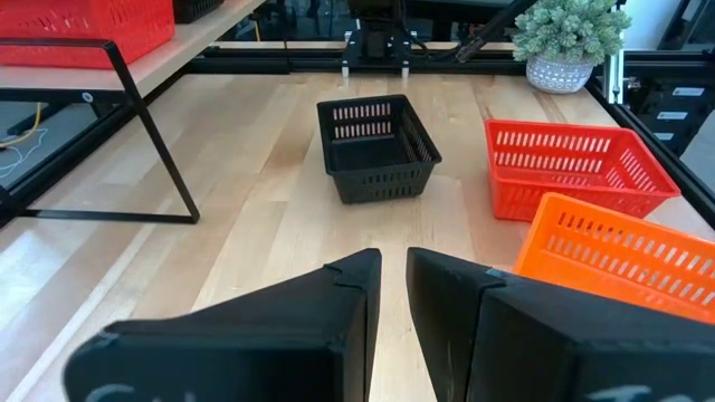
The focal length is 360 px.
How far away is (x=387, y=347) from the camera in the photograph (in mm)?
268

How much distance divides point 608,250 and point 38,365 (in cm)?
45.1

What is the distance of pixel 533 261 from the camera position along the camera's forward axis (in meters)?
0.314

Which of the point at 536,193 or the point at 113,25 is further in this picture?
the point at 536,193

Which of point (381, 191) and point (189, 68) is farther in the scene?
point (189, 68)

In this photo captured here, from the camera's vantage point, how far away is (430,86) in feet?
2.012

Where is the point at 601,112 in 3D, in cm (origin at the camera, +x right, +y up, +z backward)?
(36.0, 13.9, -53.5)

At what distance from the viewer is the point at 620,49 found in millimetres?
522

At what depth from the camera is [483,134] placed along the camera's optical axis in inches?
19.34

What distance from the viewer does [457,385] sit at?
7.3 cm

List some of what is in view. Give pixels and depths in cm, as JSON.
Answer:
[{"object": "shelf", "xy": [202, 37], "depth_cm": 37.5}]

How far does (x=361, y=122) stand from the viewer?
1.478 feet

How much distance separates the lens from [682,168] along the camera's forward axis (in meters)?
0.420

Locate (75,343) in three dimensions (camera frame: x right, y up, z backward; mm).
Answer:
(-219, -106, -275)

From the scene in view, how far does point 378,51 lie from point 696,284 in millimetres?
549

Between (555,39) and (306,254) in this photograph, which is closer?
(306,254)

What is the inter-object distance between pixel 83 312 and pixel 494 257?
35.5 cm

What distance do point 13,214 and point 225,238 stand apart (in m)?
0.244
